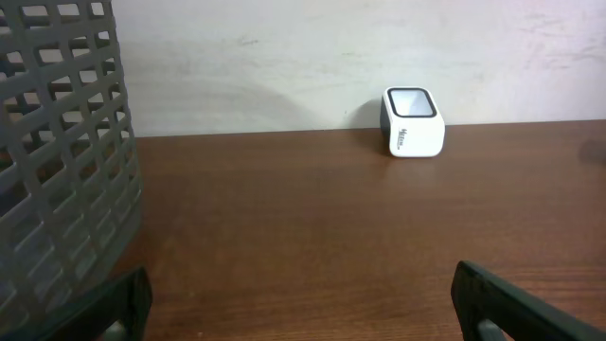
- What distance separates the spot at x=439, y=171 from the camera? Roughly is fine. Say it as you would aloud.
- four hundred ninety millimetres
- Are the camera and the basket separated by more than 300 millimetres? Reply YES or NO.
- NO
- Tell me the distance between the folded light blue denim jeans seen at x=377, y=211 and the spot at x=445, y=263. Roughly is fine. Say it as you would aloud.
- not in view
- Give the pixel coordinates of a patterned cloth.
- no patterned cloth in this image
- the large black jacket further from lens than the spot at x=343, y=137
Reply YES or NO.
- not in the image
